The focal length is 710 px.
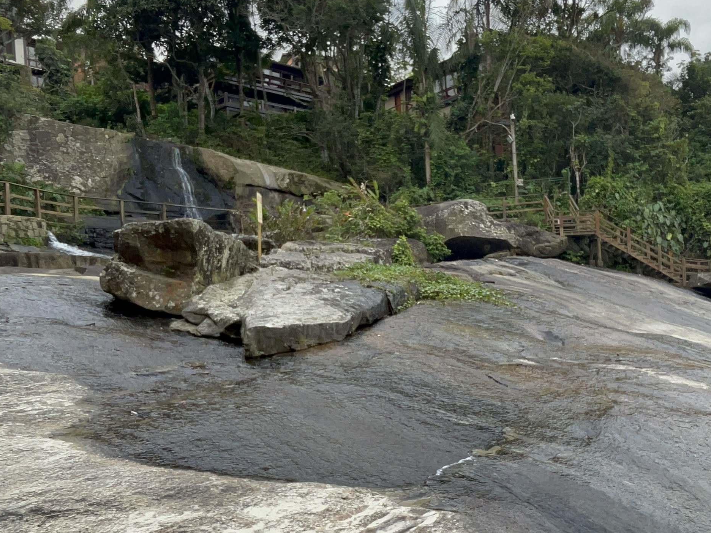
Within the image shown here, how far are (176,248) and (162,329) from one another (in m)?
1.39

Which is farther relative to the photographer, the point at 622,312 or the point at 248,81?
the point at 248,81

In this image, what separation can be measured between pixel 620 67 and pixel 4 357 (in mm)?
34491

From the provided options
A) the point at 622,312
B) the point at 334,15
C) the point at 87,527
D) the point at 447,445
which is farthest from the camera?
the point at 334,15

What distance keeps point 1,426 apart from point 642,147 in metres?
31.6

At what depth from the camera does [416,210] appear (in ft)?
71.3

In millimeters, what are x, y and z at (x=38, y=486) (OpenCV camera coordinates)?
(-1752, 1233, 4084)

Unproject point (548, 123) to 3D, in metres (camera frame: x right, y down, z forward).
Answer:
(8.91, -6.57, 32.13)

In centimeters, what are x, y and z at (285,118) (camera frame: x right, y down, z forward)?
(-331, -724, 3577)

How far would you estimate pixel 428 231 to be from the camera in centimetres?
2229

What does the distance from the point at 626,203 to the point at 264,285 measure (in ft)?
69.8

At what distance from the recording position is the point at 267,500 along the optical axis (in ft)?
13.3

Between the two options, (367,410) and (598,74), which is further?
(598,74)

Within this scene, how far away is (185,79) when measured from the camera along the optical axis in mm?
34973

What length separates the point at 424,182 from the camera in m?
32.5

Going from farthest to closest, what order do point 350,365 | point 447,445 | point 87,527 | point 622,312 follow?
point 622,312 > point 350,365 > point 447,445 > point 87,527

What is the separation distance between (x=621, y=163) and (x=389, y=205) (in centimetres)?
1467

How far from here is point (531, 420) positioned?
19.4 feet

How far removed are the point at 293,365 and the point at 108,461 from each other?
2906 millimetres

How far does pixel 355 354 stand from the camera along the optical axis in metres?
7.52

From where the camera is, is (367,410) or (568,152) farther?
(568,152)

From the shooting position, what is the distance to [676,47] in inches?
1667

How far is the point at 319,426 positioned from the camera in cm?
541
